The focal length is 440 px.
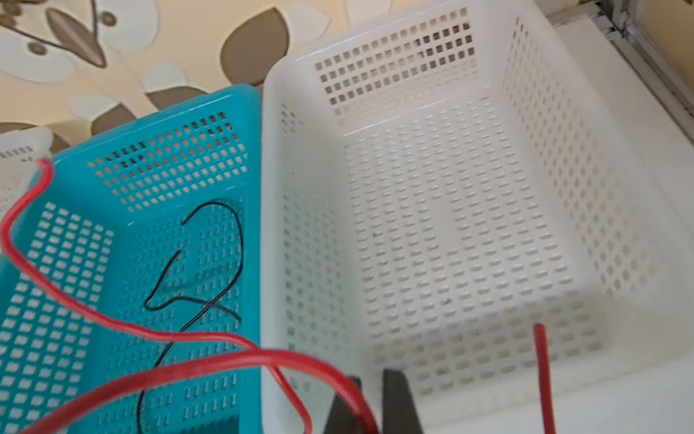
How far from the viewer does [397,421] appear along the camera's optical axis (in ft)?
0.279

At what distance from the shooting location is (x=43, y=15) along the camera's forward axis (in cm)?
43.5

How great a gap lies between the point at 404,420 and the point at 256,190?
0.997 ft

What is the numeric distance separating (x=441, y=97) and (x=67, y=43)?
1.346ft

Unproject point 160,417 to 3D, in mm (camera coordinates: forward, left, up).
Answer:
(424, 165, -163)

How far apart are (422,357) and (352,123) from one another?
255 mm

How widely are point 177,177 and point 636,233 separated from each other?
44.6 cm

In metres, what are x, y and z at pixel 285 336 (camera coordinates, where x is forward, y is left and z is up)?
(0.304, 0.040, -0.071)

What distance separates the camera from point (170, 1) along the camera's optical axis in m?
0.450

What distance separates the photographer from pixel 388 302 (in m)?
0.396

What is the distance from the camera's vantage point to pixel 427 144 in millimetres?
464

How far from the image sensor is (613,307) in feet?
1.073

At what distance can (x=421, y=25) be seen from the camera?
0.429 m

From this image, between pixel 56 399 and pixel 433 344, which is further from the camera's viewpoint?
pixel 56 399

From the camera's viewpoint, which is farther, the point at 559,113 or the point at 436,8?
the point at 436,8

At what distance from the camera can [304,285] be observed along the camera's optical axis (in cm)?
34.9

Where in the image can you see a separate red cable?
(547, 406)

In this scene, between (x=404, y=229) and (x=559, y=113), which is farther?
(x=404, y=229)
